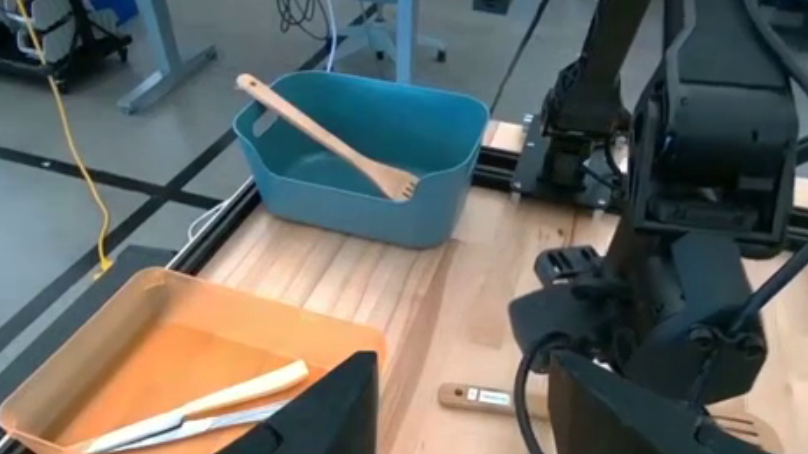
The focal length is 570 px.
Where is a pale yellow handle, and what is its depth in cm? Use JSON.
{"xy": [276, 381], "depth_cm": 50.9}
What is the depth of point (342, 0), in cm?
334.4
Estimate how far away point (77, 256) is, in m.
1.881
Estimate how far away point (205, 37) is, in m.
3.184
